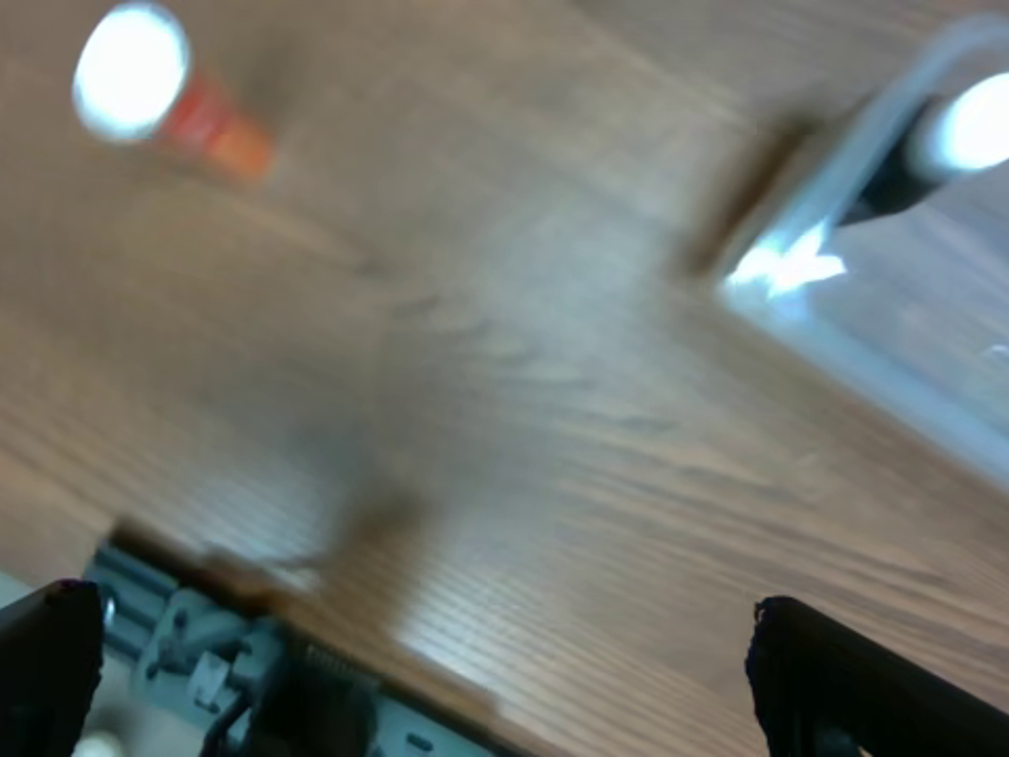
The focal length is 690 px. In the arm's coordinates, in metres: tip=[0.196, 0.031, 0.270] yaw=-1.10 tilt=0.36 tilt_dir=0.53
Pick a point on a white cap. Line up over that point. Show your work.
White cap: pixel (133, 59)
Spot straight below the gripper: (433, 391)
Gap right in the image ~ -0.096 m
Gap up in the image ~ 0.124 m
Image right, in the arm's axes = (cos(yaw), sin(yaw)) = (cos(-1.10), sin(-1.10)) = (0.454, -0.891)
Image up, in the arm's axes = (-sin(yaw), cos(yaw)) = (0.891, 0.454)
Move = gap right * image right + gap up * image up = -0.096 * (0.454, -0.891) + 0.124 * (0.891, 0.454) = (0.067, 0.142) m
Goal = tip + move = (0.196, 0.031) + (0.067, 0.142) = (0.263, 0.173) m
Distance to move = sqrt(0.067**2 + 0.142**2) = 0.157 m
Lined up to begin with (within 0.02 m)? 0.157 >= 0.02, so no
